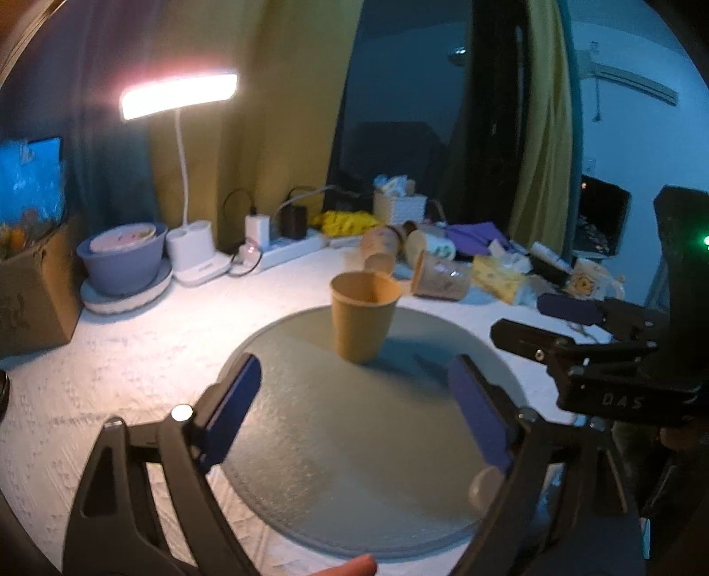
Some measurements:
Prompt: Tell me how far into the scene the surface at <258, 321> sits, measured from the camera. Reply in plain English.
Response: The surface at <258, 321> is at a depth of 32.4 centimetres.

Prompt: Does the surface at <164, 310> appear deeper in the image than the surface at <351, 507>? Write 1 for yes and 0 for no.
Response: 1

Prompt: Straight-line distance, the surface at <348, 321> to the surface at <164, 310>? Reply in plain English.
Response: The straight-line distance between the surface at <348, 321> and the surface at <164, 310> is 26.7 centimetres.

